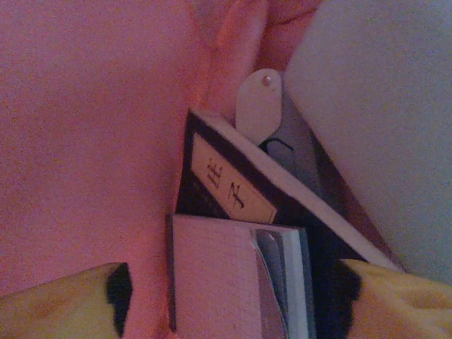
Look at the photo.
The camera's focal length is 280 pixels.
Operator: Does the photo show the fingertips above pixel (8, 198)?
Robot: no
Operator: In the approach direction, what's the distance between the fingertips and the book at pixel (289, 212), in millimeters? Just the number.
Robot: 22
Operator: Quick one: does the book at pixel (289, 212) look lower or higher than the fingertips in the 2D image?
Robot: higher
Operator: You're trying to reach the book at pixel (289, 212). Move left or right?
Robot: right
